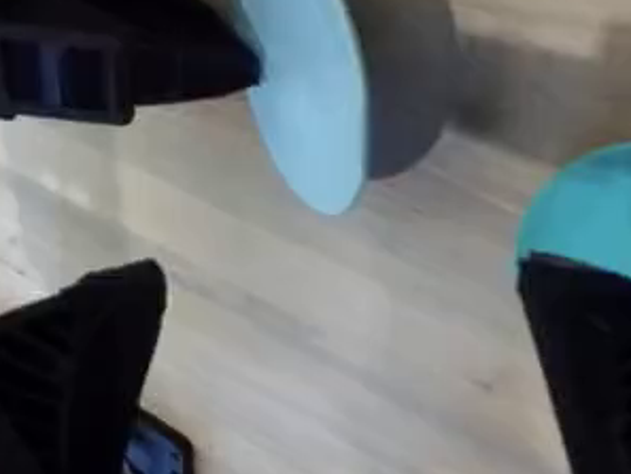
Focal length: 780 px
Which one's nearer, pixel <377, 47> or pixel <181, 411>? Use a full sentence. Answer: When pixel <377, 47> and pixel <181, 411> are compared by distance to the camera, the closer is pixel <377, 47>.
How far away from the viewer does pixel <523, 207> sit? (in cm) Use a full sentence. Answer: The photo places pixel <523, 207> at a depth of 30.4 centimeters.
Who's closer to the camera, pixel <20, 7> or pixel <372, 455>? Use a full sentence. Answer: Between pixel <20, 7> and pixel <372, 455>, the one more in the foreground is pixel <20, 7>.
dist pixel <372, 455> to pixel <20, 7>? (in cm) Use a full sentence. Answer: As the crow flies, pixel <372, 455> to pixel <20, 7> is 28.3 centimeters.
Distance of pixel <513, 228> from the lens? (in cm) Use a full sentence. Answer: From the lens, pixel <513, 228> is about 31.1 centimeters away.
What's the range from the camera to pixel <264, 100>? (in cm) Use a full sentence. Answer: Pixel <264, 100> has a depth from the camera of 34.4 centimeters.
